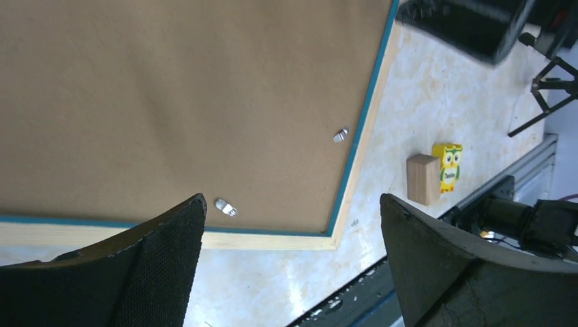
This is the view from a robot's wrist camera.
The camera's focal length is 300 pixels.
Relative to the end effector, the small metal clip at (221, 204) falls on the left.
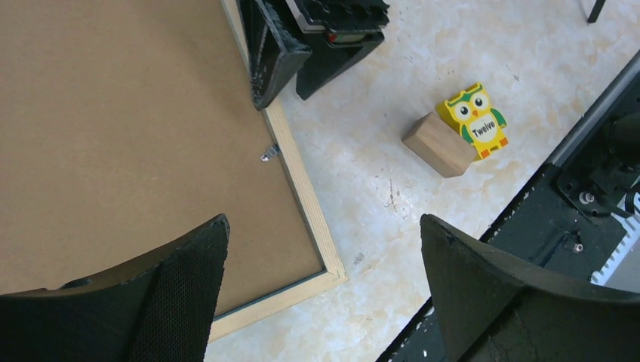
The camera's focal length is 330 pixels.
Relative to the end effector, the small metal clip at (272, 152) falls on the left.
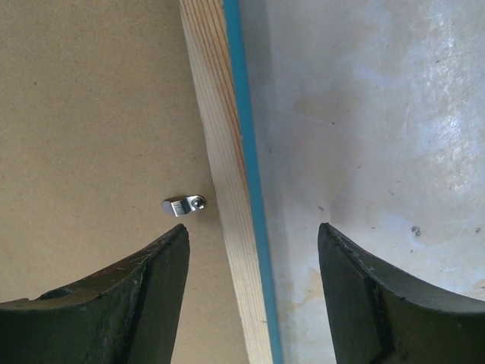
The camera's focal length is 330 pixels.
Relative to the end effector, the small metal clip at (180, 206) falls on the left.
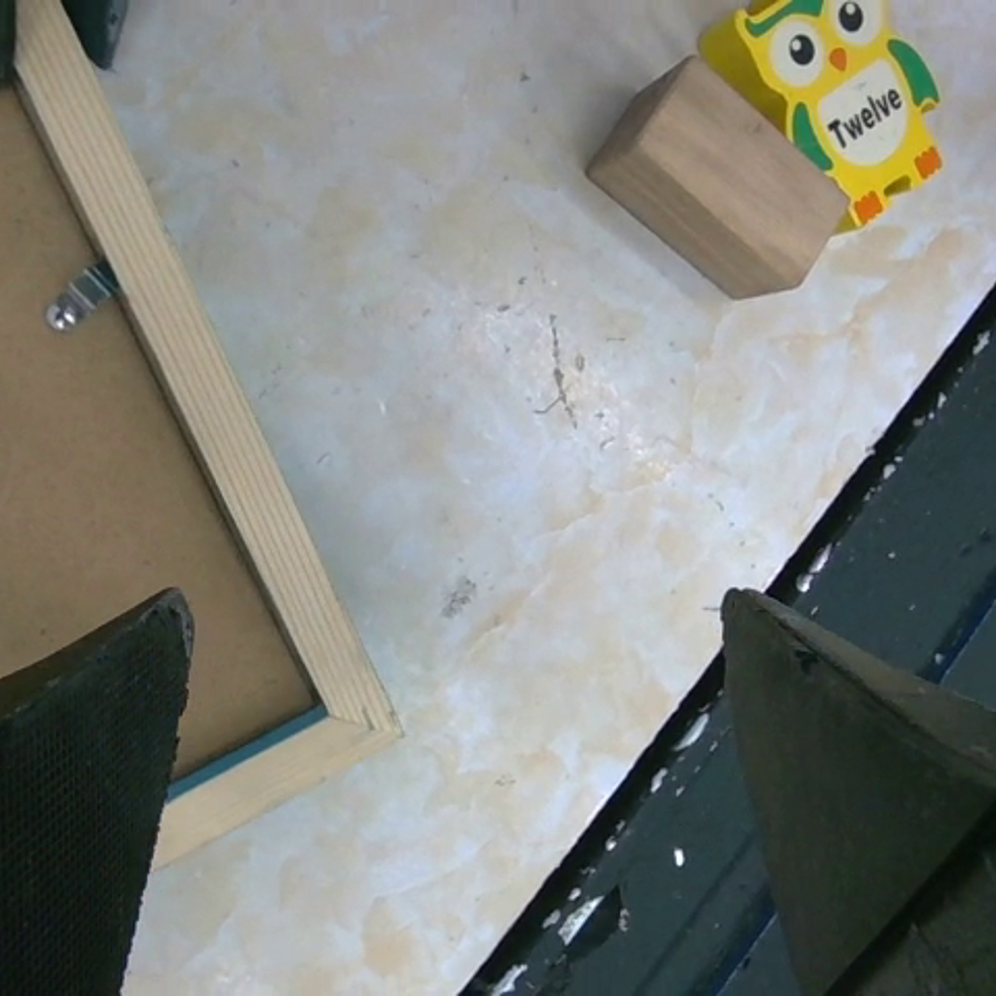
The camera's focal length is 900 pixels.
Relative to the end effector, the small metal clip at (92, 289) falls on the left.
